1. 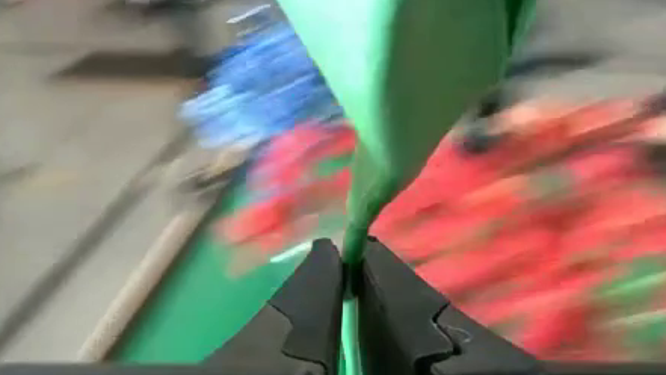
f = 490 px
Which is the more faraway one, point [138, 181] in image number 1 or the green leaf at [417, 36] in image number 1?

point [138, 181] in image number 1

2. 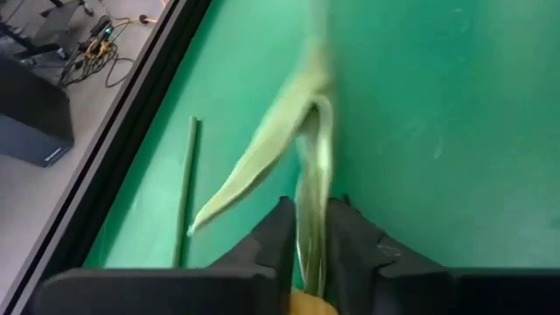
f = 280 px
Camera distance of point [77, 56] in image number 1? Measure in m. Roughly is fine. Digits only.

3.5

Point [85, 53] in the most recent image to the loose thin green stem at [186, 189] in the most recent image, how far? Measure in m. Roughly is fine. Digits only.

2.7

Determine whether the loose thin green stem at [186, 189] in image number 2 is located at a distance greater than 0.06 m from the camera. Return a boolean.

true

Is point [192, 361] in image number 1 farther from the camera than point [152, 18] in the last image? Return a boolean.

false

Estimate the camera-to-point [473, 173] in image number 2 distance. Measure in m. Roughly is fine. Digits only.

0.1

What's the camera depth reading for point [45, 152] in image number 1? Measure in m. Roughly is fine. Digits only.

2.5

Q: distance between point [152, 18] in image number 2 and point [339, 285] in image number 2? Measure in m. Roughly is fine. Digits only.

2.4

